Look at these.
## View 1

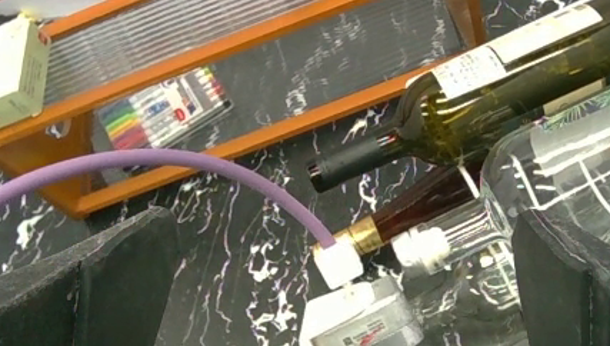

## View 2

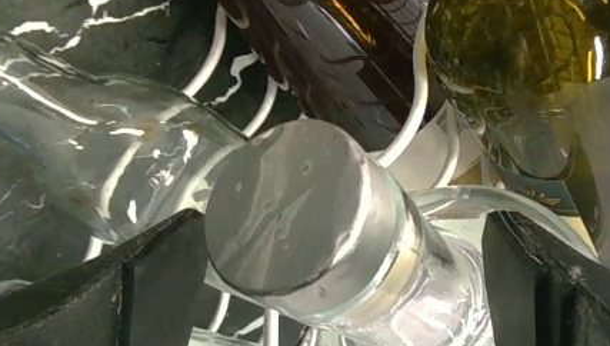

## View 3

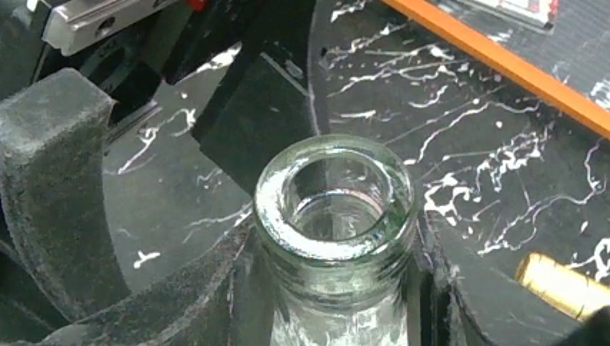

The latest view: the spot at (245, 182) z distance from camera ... 251 millimetres
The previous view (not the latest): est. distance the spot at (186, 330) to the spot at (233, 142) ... 103 millimetres
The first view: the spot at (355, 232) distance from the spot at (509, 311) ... 147 millimetres
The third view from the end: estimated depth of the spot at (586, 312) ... 99 millimetres
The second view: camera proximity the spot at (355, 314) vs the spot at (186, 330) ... the spot at (355, 314)
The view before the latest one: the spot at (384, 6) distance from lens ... 243 millimetres
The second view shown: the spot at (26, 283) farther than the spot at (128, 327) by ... 144 millimetres
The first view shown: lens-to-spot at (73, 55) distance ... 650 millimetres
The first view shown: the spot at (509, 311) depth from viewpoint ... 492 millimetres
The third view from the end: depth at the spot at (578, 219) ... 362 millimetres
